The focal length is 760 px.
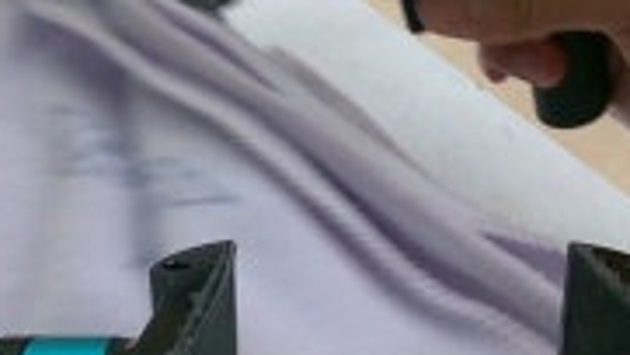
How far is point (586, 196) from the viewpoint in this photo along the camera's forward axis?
33.4 centimetres

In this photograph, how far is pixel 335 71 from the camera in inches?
13.68

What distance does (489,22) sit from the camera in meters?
0.200

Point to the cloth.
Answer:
(374,269)

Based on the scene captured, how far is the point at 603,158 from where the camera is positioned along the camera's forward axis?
15.12 inches

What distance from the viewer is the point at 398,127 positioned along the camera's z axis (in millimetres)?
328

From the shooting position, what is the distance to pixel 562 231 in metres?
0.304

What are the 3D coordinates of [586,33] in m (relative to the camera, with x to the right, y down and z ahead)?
(0.076, -0.040, 0.216)

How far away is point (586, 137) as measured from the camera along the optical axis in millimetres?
393

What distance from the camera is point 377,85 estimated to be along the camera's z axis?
0.351m
